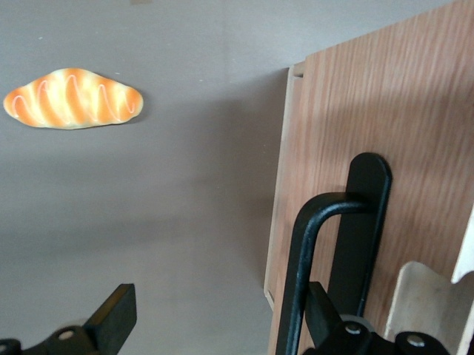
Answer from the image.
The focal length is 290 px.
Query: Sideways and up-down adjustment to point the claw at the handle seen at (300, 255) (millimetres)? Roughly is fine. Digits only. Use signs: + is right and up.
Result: +42, +20
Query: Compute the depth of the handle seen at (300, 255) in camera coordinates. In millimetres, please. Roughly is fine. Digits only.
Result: 141
